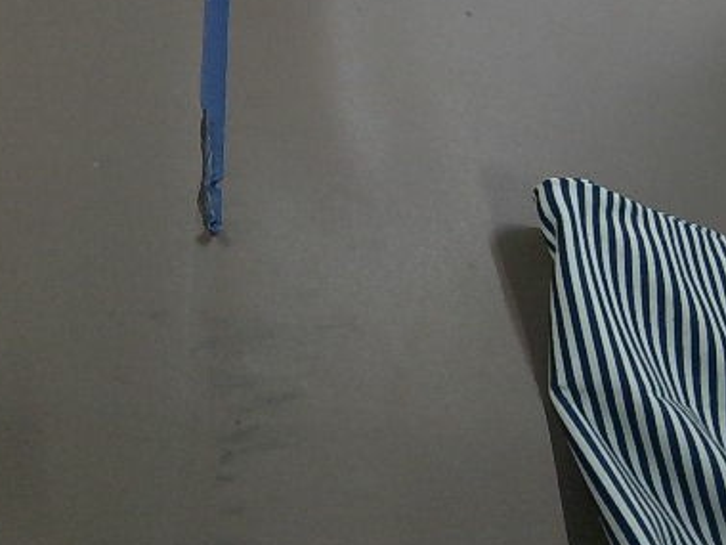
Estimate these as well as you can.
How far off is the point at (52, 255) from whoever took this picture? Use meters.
0.288 meters
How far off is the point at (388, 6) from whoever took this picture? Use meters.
0.395 meters
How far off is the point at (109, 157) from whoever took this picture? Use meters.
0.310 meters
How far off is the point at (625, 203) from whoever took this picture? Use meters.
0.384 meters
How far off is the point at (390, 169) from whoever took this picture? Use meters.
0.356 meters
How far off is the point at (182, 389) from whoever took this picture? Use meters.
0.286 meters
